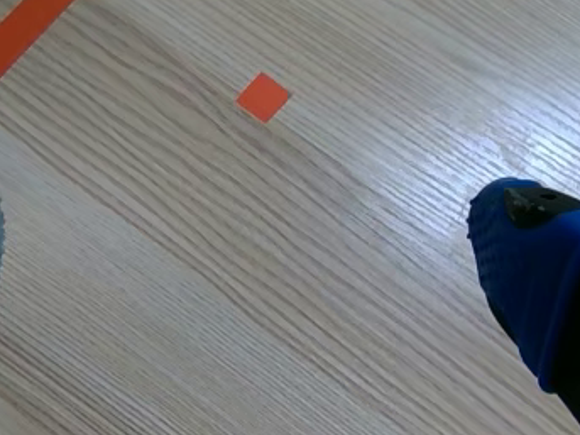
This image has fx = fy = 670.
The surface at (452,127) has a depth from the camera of 0.32 meters.
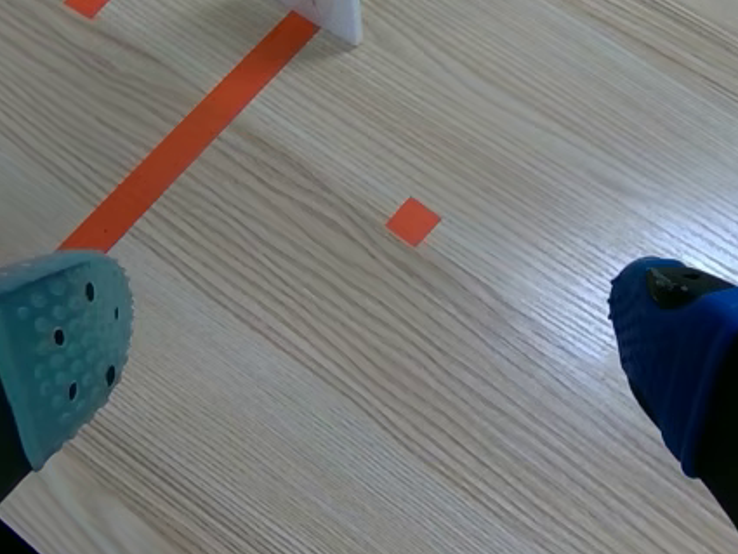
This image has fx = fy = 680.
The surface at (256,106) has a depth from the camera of 0.36 meters.
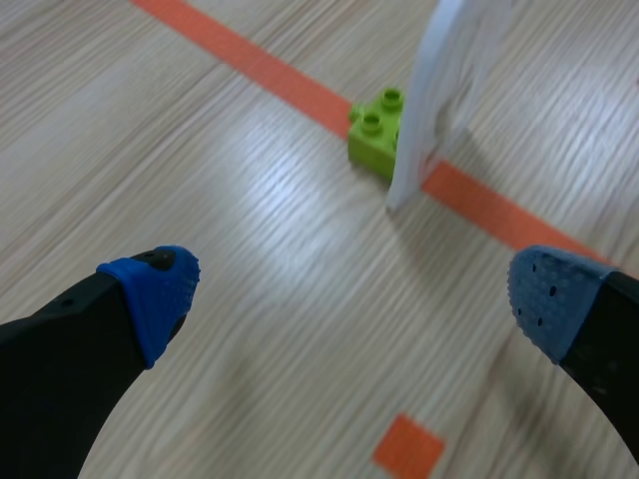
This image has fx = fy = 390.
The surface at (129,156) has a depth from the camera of 0.19 meters.
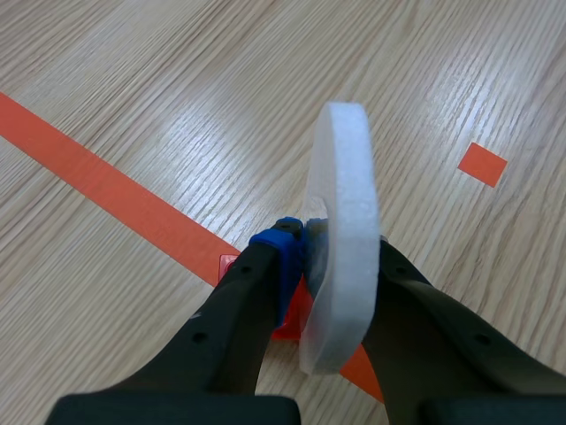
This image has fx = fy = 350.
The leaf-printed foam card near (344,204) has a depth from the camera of 0.09 meters.
